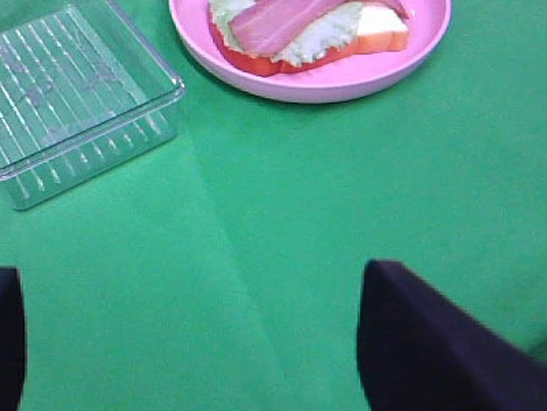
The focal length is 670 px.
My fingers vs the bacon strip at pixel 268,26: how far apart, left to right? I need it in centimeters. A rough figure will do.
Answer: Right by 6 centimeters.
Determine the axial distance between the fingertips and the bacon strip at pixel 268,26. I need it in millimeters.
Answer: 379 millimeters.
